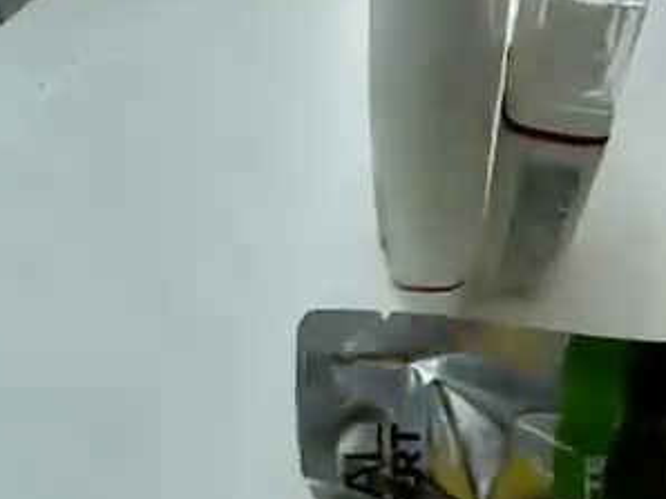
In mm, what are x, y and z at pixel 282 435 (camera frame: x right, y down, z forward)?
(-19, 62, 153)

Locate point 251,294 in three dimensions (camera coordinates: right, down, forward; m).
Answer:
(-0.034, 0.017, 0.192)

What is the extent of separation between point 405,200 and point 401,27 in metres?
0.04

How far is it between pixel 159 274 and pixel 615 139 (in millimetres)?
240

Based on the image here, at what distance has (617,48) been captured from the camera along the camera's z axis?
85 mm

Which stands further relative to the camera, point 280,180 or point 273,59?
point 273,59

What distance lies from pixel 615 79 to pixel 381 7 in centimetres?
5.8

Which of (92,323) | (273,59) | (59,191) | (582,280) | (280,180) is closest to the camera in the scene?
(582,280)

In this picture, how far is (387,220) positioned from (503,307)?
73mm

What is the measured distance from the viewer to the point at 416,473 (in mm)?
96

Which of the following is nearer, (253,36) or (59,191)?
(59,191)

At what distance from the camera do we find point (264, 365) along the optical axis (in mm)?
171

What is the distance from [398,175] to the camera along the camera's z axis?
105 millimetres

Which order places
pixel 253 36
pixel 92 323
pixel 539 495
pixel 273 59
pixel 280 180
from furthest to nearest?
pixel 253 36, pixel 273 59, pixel 280 180, pixel 92 323, pixel 539 495

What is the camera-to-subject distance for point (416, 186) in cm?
10.5

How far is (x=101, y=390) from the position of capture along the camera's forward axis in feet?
0.58

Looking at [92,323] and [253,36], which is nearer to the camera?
[92,323]

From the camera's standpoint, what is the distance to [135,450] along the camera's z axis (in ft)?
0.52

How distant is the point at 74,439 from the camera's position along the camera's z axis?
166 millimetres

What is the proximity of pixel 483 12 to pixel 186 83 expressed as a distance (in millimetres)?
289

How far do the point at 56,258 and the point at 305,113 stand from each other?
0.527 ft

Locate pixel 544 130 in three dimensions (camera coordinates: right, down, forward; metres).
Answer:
(0.049, -0.030, 0.105)

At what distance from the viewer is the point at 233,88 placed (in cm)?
29.8
